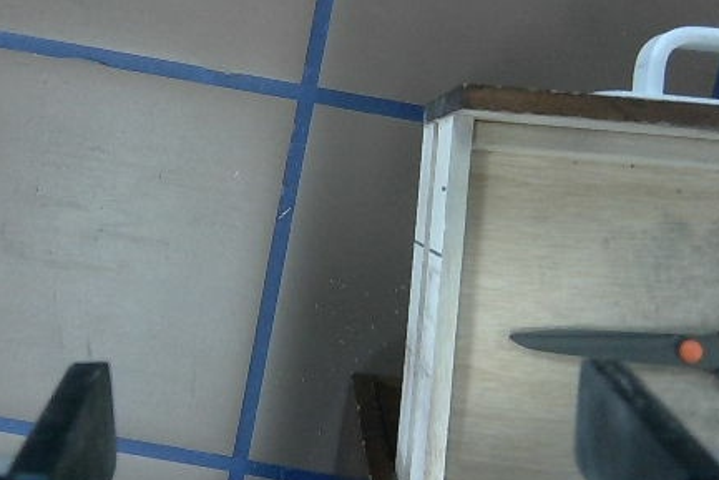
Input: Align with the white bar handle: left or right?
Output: right
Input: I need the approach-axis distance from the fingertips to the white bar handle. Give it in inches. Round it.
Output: 8 inches
